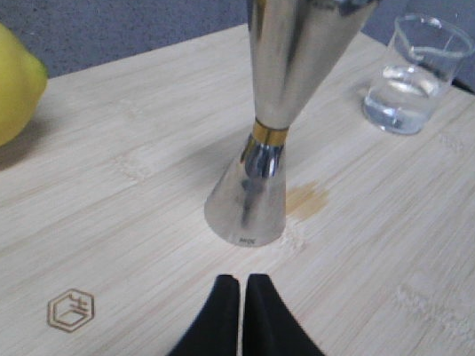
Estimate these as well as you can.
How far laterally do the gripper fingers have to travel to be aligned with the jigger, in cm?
1.9 centimetres right
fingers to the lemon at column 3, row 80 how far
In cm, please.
~13.6 centimetres
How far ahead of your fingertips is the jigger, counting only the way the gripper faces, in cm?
~4.2 centimetres
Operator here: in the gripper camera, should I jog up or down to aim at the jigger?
up
